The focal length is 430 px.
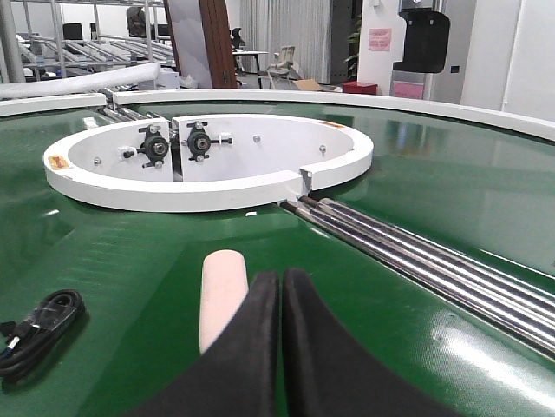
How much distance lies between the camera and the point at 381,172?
84.0cm

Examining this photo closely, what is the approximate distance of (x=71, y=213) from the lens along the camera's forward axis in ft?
2.048

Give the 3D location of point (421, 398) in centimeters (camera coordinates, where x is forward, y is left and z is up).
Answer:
(6.1, -2.0, -2.9)

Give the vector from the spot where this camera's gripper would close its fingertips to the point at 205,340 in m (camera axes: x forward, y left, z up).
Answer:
(0.171, 0.049, -0.070)

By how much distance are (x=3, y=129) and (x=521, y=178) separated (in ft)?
4.055

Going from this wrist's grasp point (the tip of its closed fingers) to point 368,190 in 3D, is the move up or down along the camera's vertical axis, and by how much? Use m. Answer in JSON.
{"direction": "up", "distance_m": 0.036}

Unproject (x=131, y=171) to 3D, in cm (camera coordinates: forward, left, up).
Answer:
(102.0, 34.7, 5.3)

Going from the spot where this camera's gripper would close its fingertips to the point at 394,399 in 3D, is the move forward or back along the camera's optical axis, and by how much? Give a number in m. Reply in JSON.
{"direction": "back", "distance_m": 0.059}

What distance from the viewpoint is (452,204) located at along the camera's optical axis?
2.247ft

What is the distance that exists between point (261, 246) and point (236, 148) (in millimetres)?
663

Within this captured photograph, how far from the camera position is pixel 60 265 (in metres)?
0.489

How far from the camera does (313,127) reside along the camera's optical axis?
108.6 cm

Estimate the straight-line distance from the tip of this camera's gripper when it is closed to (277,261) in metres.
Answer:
0.387

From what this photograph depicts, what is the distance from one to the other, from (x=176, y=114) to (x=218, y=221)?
2.969ft

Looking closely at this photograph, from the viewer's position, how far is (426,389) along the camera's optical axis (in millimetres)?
326

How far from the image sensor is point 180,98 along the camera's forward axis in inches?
64.74

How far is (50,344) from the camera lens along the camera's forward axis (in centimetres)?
35.7

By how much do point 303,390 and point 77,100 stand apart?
1565mm

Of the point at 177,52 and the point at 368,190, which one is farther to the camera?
the point at 177,52

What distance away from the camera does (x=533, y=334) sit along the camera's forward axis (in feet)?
1.265

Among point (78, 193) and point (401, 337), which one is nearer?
point (401, 337)

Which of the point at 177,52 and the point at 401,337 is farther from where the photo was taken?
the point at 177,52

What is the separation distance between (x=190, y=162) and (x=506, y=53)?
3.090m

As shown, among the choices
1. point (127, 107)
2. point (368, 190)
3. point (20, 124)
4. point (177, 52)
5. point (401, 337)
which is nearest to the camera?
point (401, 337)

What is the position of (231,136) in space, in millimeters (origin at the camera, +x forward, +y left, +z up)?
(1158, 124, 155)

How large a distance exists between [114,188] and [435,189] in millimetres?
526

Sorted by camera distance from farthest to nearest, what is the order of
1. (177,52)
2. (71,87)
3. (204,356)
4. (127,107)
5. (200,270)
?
(177,52) > (71,87) > (127,107) > (200,270) > (204,356)
